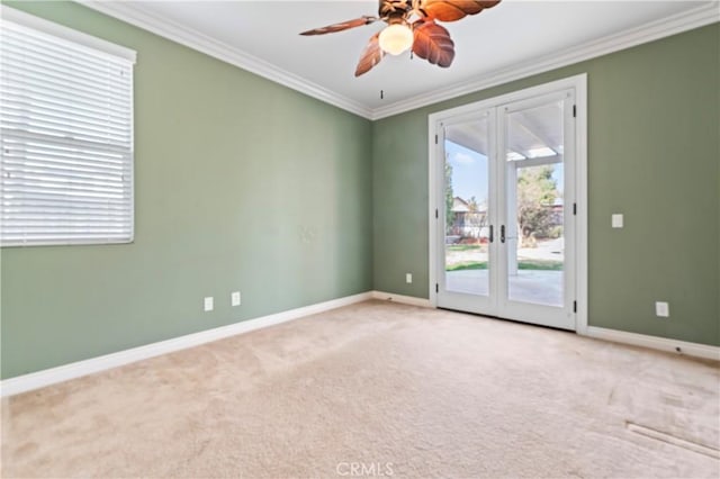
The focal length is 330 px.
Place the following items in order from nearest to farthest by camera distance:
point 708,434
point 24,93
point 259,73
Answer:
point 708,434 → point 24,93 → point 259,73

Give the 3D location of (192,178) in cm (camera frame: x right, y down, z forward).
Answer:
(-147, -54, 291)

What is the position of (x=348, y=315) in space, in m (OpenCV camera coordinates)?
(-0.14, 0.90, 3.93)

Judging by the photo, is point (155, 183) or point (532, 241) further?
point (532, 241)

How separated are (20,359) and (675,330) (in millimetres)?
4805

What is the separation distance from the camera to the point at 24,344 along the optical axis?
211 cm

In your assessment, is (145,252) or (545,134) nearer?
(145,252)

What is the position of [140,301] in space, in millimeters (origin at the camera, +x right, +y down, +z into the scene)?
(-1732, 492, 2602)

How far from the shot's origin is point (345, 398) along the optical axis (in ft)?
6.58

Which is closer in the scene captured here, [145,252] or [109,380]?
[109,380]

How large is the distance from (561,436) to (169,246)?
2976 millimetres

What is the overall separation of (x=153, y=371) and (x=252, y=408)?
1.00 meters

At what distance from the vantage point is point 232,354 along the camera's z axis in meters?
2.71

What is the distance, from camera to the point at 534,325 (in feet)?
11.4

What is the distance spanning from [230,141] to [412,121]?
7.87ft

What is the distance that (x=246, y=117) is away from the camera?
3320 mm

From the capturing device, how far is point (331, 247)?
4.29m

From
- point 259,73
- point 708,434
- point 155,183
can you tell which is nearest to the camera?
point 708,434

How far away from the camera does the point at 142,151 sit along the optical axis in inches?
103

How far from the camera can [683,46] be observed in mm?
2693

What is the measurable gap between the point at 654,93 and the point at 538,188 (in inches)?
45.2

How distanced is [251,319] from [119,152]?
186cm

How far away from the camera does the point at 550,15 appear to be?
2637mm
